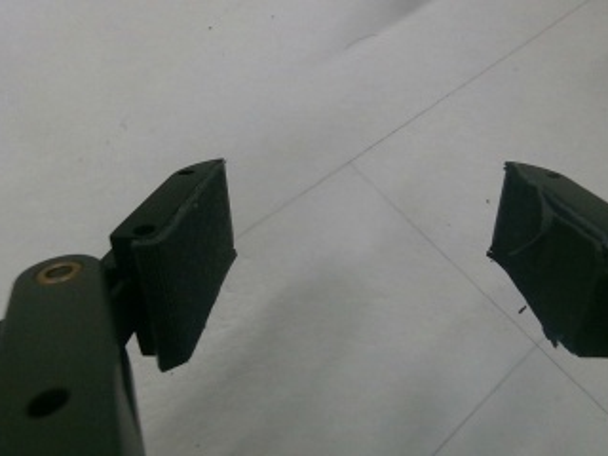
nearer the camera, the point at x=18, y=244 or the point at x=299, y=367:
The point at x=299, y=367.
closest to lens, the point at x=145, y=310 or the point at x=595, y=371:
The point at x=145, y=310.
Distance (the point at x=18, y=244, the point at x=576, y=143):
21.7 cm.
dist the point at x=145, y=310 to the point at x=595, y=371:
13.1 cm.
depth reading for the point at x=576, y=143:
16.1 cm.
camera-to-point at x=496, y=82 distance:
18.0 cm.
